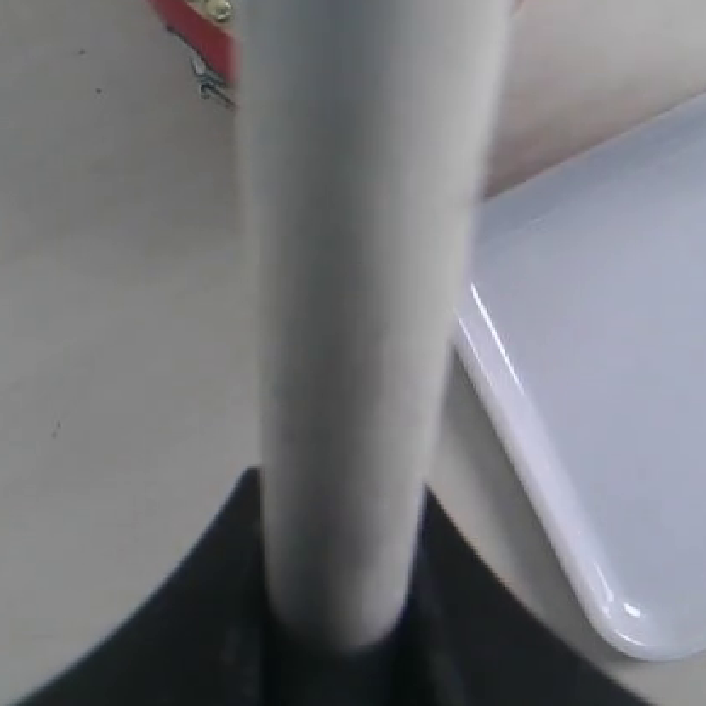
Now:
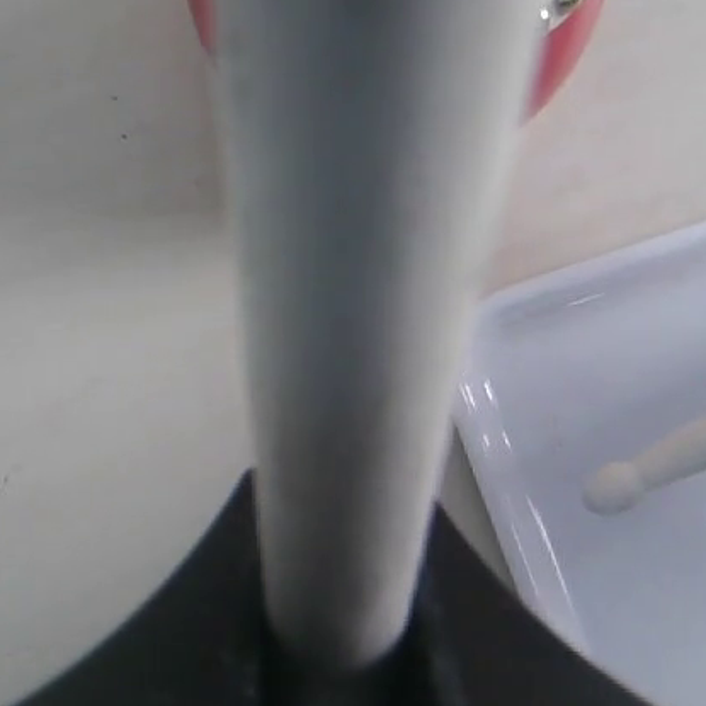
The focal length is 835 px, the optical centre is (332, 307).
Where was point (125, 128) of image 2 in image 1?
[97, 82]
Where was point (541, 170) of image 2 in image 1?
[512, 71]
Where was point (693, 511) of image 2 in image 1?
[669, 382]
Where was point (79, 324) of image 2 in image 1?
[92, 281]
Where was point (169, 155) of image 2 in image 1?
[145, 105]
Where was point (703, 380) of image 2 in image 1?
[677, 262]
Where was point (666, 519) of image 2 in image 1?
[644, 392]
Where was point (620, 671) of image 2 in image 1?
[607, 523]
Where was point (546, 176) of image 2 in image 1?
[518, 76]
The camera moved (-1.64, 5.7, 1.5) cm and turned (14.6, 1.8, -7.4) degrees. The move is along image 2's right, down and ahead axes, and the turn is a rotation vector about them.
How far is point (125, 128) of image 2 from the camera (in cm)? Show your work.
Match in image 1: (97, 82)
Lens distortion: small
Without the rotation = (97, 82) rotated by (-14.6, -1.8, 7.4) degrees = (95, 270)
Parallax in y = 270 − 128 = 142 px
Pixels from centre = 270 − 307 = -37 px
Depth = (focal length × move down − pixels from centre × move ahead) ÷ parallax = (835 × 5.7 − (-37) × 1.5) ÷ 142 = (4759.5 − (-55.5)) ÷ 142 = 4815 ÷ 142 = 33.9 cm
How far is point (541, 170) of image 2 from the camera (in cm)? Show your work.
Match in image 1: (512, 71)
Lens distortion: small
Without the rotation = (512, 71) rotated by (-14.6, -1.8, 7.4) degrees = (493, 312)
Parallax in y = 312 − 170 = 142 px
Pixels from centre = 312 − 307 = 5 px
Depth = (focal length × move down − pixels from centre × move ahead) ÷ parallax = (835 × 5.7 − 5 × 1.5) ÷ 142 = (4759.5 − 7.5) ÷ 142 = 4752 ÷ 142 = 33.5 cm
